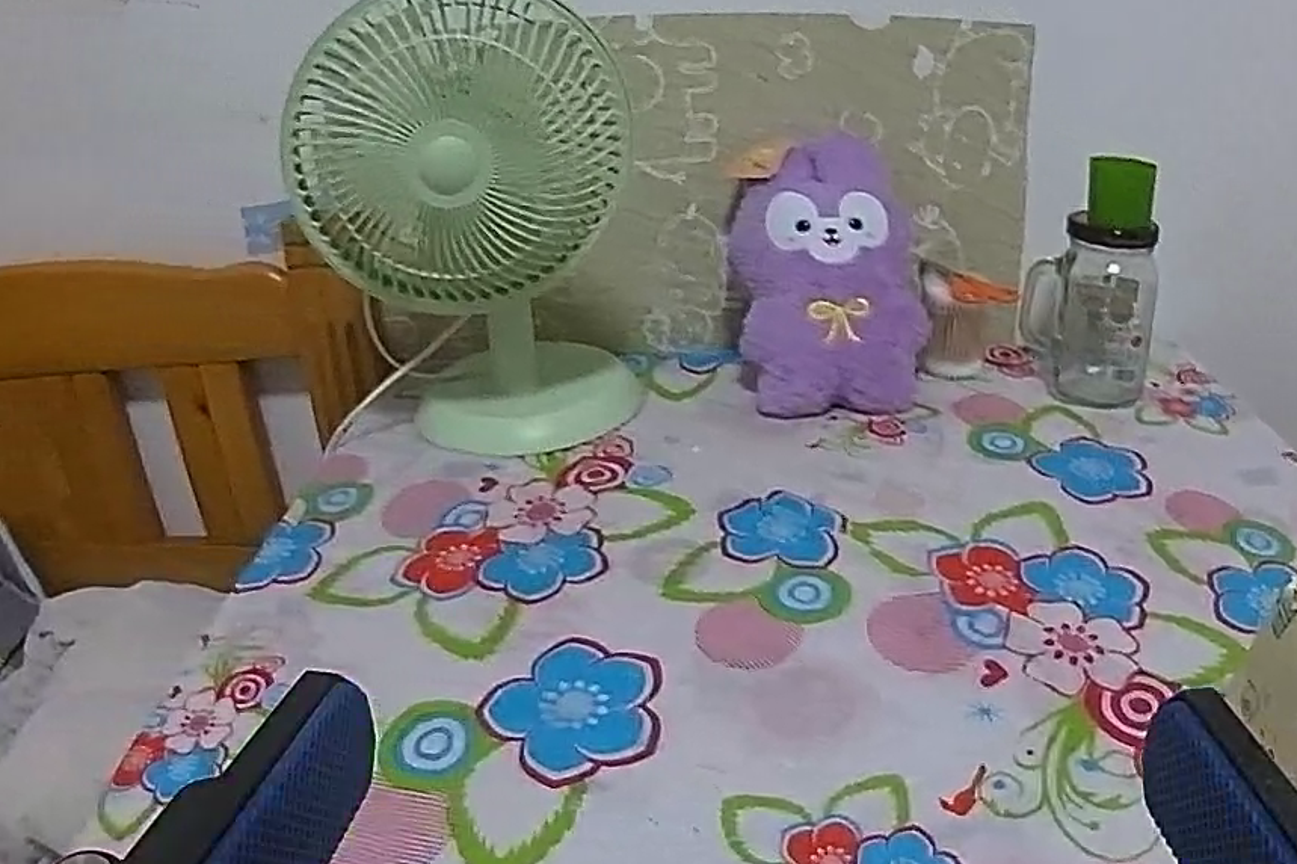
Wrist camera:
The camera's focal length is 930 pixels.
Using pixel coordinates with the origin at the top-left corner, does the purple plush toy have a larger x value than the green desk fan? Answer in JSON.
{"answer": "yes"}
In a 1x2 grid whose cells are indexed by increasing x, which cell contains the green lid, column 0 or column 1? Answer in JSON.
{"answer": "column 1"}
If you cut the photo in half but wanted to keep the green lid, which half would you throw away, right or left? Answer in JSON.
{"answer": "left"}
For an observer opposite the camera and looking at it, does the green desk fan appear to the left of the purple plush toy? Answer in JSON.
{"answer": "no"}
